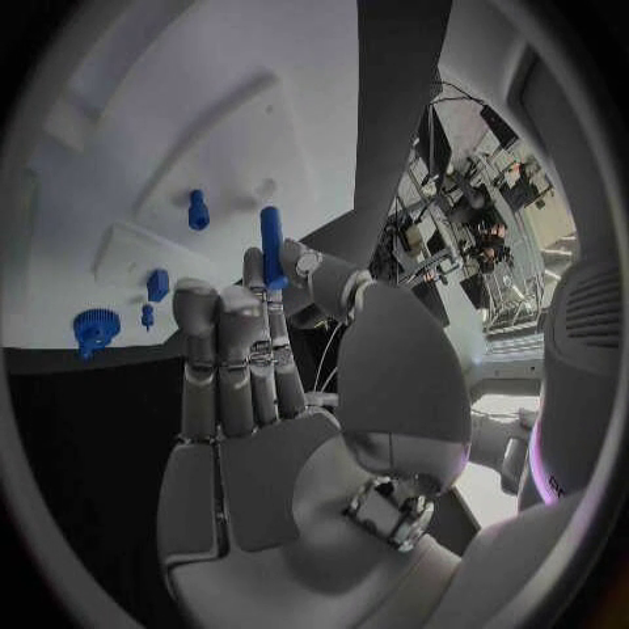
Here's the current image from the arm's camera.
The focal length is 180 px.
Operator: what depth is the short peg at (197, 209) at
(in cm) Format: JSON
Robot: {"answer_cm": 8.7}
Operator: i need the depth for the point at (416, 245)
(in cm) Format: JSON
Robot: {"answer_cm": 119.0}
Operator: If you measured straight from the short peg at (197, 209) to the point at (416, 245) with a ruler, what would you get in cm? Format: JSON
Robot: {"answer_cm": 147.1}
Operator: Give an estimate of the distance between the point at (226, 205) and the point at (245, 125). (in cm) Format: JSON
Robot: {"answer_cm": 5.5}
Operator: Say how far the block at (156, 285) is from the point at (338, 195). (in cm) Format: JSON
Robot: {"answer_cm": 19.7}
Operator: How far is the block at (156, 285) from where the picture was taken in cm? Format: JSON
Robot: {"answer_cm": 12.1}
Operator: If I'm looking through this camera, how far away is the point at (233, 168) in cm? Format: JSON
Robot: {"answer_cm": 9.3}
